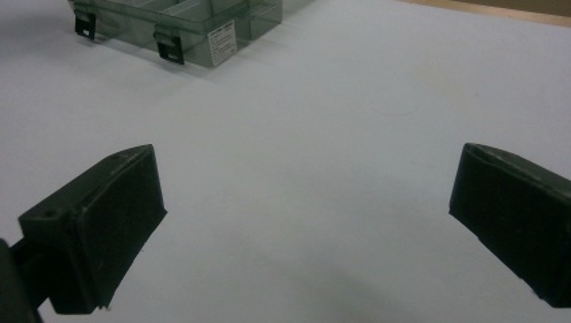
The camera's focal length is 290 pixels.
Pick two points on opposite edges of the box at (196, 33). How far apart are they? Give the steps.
True size: about 19.4 cm
Opposite edges: (77, 33), (264, 33)
Size in pixels = 264 - 77 = 187 px
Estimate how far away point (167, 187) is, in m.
0.173
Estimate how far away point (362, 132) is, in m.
0.203
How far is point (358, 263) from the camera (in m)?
0.139
